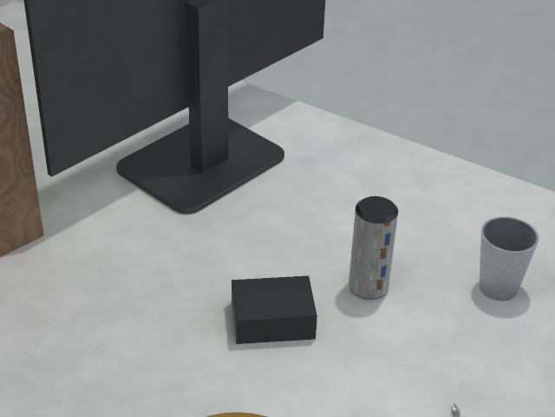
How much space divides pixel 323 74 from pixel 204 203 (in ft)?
7.355

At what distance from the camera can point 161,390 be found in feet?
3.881

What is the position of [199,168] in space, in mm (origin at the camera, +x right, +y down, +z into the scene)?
(-117, -59, 1507)

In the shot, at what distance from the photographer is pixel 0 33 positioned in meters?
1.200

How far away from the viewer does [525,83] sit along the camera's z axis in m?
3.612

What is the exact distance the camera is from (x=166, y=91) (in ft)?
4.622

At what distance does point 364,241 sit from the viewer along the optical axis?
1.256 meters

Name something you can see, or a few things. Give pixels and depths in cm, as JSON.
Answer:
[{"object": "can", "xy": [372, 247], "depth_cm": 125.6}, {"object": "box", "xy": [273, 309], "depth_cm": 123.7}]

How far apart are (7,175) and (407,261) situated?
1.776ft

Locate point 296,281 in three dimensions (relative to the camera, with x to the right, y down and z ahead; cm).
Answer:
(2.4, 9.2, 127.8)

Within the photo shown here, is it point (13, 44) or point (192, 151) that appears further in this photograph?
point (192, 151)

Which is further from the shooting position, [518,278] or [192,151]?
[192,151]

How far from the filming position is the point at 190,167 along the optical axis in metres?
1.520

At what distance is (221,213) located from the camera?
1.450 m

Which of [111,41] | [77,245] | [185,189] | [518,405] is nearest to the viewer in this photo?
[518,405]

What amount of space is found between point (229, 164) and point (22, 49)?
0.520m

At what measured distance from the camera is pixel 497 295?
4.311 feet

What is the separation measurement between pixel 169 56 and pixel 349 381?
50.7cm
